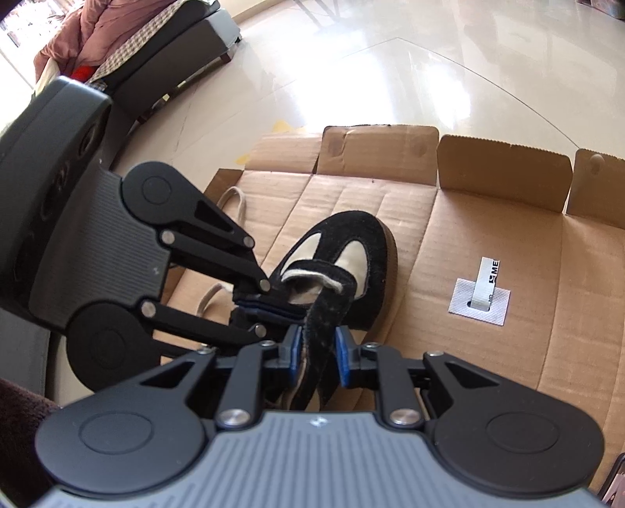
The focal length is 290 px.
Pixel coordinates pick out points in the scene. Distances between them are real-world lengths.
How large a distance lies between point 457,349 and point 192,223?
194 millimetres

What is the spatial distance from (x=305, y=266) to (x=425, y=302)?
98mm

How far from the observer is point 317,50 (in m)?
0.610

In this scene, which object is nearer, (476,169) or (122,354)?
(122,354)

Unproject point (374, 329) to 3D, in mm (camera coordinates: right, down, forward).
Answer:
(39, 51, 211)

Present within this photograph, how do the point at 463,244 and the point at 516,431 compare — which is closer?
the point at 516,431

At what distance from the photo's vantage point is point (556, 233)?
190 mm

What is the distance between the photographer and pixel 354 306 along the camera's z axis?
7.41 inches

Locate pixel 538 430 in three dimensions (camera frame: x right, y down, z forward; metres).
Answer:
(0.044, 0.034, 0.039)

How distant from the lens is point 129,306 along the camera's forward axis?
110mm

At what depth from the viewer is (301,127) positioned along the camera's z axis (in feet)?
1.386

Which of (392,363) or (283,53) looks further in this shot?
(283,53)

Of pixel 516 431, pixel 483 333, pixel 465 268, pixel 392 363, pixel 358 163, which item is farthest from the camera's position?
pixel 358 163

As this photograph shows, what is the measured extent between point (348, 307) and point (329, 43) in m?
0.743

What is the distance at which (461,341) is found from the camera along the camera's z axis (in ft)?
0.626

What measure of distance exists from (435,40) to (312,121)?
1.107ft

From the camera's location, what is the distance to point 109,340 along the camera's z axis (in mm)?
98

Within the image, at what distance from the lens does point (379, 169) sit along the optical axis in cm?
29.6

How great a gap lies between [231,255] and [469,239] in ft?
0.621

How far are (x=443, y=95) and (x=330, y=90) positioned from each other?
0.682 feet

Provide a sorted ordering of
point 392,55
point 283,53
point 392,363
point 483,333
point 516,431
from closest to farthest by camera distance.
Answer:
point 516,431 < point 392,363 < point 483,333 < point 392,55 < point 283,53

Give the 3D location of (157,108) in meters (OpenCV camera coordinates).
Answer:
(-0.786, -0.730, 1.085)

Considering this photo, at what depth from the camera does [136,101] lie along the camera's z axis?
96.7cm
